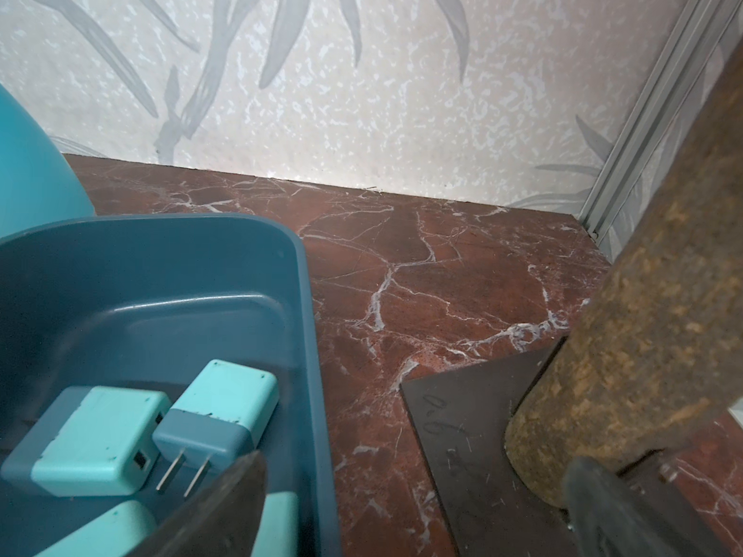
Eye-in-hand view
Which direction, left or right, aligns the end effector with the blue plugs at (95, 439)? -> left
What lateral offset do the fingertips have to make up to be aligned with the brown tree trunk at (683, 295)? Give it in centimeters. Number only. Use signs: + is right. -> +7.8
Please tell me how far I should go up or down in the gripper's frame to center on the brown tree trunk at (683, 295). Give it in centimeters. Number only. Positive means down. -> -4.4
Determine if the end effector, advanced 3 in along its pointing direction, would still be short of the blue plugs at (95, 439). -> no
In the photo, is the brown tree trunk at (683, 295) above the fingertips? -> yes
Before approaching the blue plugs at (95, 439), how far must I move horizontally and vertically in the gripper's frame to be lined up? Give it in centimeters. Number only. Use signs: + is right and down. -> (-14.4, +3.4)
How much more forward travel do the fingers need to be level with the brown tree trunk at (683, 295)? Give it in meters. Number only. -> 0.020
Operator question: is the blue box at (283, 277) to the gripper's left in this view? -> yes
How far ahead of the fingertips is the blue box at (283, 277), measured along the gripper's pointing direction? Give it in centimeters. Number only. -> 15.0
